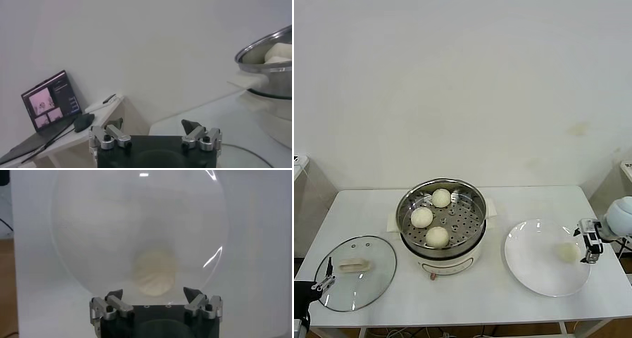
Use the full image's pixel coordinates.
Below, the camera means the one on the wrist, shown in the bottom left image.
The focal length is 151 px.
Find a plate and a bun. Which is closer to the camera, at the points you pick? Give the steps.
Plate: at (91, 238), depth ≈ 25.1 cm
Bun: at (154, 273), depth ≈ 28.4 cm
Depths: 25.1 < 28.4
Closer to the camera: plate
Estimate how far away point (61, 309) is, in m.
0.249
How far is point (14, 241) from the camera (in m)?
0.230
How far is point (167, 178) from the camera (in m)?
0.277
